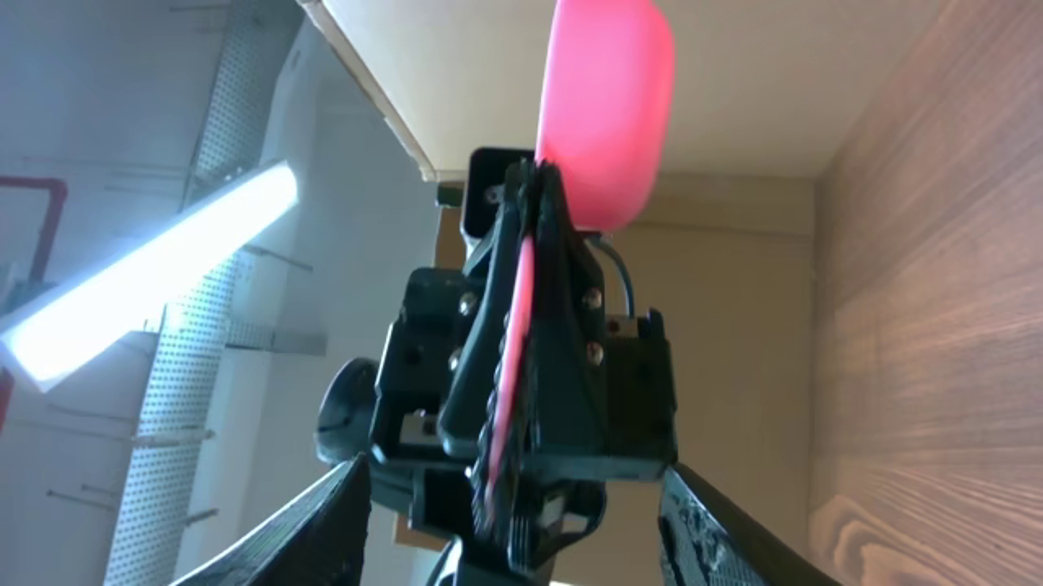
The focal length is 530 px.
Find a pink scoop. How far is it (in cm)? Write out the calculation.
Pixel: (610, 54)
Endpoints: (542, 105), (665, 120)
Apparent span = √((665 − 542)² + (120 − 105)²) = 124 px
True span ≈ 3.0 cm
Distance from the camera = focal length × true span / apparent span = 530 × 3.0 / 124 = 12.8 cm
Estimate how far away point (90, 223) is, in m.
1.68
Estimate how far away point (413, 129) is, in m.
0.95
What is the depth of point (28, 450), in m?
1.67
